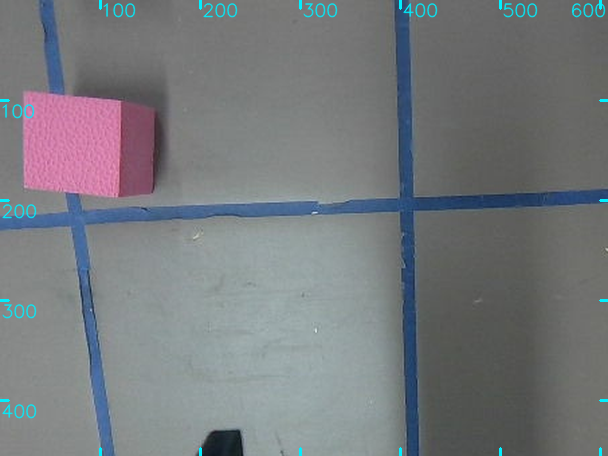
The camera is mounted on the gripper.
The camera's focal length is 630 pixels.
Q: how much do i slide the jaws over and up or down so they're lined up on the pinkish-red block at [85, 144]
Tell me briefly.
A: About 20.2 cm to the left and 7.8 cm up.
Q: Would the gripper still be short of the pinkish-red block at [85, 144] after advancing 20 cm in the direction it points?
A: Yes
